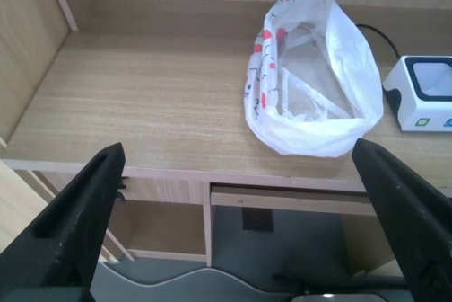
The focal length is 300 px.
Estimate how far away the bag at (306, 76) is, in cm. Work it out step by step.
True size ≈ 19.8 cm
Opposite edges: (247, 76), (379, 76)
Size in pixels = 379 − 247 = 132 px
Distance from the camera = focal length × true size ÷ size in pixels = 300 × 19.8 ÷ 132 = 45.0 cm
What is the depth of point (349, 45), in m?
0.478
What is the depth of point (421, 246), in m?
0.087
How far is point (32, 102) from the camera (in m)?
0.491
